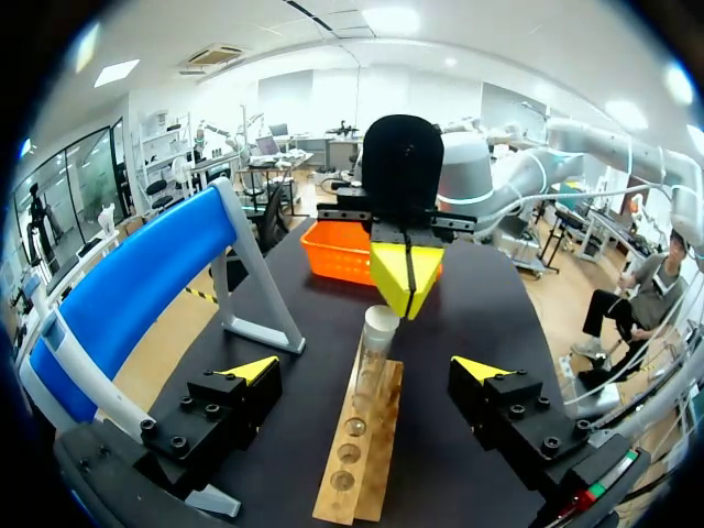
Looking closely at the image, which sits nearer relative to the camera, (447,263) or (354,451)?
(354,451)

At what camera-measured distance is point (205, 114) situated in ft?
10.470

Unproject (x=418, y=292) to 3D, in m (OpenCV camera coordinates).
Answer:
(0.028, 0.008, 0.114)

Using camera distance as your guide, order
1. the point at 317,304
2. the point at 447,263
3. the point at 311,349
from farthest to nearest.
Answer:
1. the point at 447,263
2. the point at 317,304
3. the point at 311,349

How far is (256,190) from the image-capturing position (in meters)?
2.370

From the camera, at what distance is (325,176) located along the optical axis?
3468 millimetres

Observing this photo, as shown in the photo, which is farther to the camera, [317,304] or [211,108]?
[211,108]

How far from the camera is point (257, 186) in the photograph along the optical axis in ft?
8.067

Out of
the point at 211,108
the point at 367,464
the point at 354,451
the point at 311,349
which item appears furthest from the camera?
the point at 211,108

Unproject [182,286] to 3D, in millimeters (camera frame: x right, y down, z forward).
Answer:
(-165, 10, 166)

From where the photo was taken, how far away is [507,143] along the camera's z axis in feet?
3.954

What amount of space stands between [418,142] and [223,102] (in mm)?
6029

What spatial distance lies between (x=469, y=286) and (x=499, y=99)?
17.382 ft

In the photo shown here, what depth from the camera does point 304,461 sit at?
21.9 centimetres

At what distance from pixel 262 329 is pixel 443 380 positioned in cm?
31.2

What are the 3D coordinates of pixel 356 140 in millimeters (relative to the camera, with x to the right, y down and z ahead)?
(-113, -2389, 3642)

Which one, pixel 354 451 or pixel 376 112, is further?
pixel 376 112

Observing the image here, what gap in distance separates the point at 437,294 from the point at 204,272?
1973 millimetres

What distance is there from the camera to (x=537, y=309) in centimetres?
153.0

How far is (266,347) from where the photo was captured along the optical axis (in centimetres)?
35.9

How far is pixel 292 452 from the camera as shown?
0.744 ft

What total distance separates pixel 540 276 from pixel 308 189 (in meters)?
3.379

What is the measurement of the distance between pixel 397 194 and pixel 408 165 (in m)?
0.027
